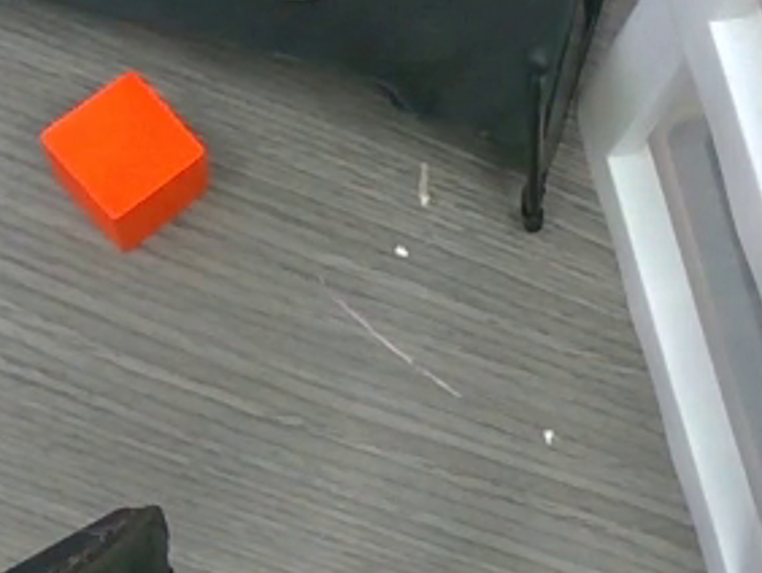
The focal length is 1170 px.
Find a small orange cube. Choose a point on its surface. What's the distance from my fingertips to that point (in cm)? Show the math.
Where the fingertips would meet: pixel (463, 550), depth ≈ 14.9 cm
Small orange cube: pixel (122, 144), depth ≈ 24.4 cm
Ahead = object depth - fingertip depth = 24.4 - 14.9 = 9.5 cm
Right of the fingertips ≈ -7.3 cm
Down from the fingertips ≈ -7.3 cm
Total distance = √(ahead² + right² + down²) = √(9.5² + (-7.3)² + (-7.3)²) = 14.0 cm
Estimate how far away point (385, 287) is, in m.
0.27
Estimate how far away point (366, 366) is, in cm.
26.8
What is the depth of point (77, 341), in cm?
25.6
